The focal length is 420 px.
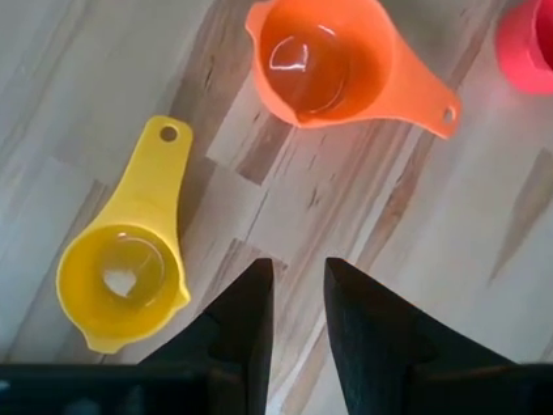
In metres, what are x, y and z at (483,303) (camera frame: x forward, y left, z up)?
(0.333, -0.161, -0.074)

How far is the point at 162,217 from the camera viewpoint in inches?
9.71

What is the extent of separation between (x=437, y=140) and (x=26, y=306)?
31.1 centimetres

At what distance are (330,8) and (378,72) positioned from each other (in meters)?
0.051

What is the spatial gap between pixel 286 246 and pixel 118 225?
117 millimetres

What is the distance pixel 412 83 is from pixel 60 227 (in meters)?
0.241

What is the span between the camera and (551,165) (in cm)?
33.8

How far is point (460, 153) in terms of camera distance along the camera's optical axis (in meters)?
0.324

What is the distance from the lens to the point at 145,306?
27.3 cm

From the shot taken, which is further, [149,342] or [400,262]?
[400,262]

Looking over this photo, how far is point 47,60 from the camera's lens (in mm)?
267

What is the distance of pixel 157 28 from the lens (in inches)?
10.98

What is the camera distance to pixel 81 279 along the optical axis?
0.252 metres

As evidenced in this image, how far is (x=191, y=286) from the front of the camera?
0.292 meters

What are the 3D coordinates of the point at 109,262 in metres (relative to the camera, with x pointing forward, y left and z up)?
(0.271, 0.108, -0.035)

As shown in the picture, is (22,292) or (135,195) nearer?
(135,195)

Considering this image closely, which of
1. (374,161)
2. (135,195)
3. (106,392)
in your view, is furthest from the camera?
(374,161)

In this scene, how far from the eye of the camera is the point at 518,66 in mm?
303

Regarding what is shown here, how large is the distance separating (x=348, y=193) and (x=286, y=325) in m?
0.105

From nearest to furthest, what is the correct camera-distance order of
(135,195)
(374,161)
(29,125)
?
(135,195)
(29,125)
(374,161)

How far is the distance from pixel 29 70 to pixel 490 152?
333mm

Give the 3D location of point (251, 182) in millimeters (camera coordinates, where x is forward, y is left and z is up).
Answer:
(296, 18, 17)

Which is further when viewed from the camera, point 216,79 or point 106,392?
point 216,79
